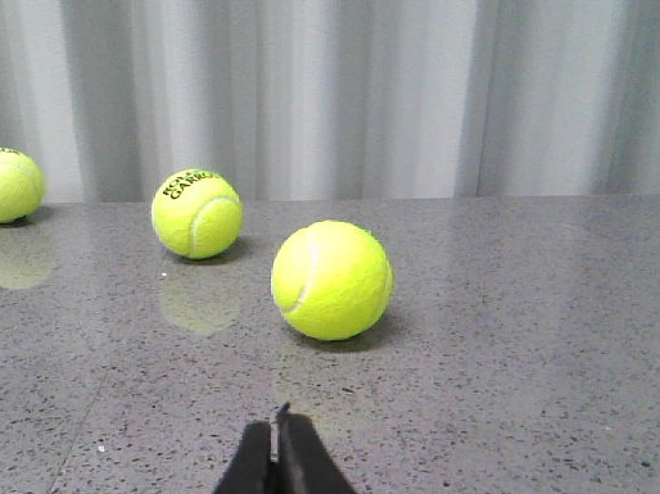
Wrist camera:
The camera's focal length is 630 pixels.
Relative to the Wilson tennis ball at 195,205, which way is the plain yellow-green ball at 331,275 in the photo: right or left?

right

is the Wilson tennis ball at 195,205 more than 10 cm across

no

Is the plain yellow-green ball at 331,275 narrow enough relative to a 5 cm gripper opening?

no

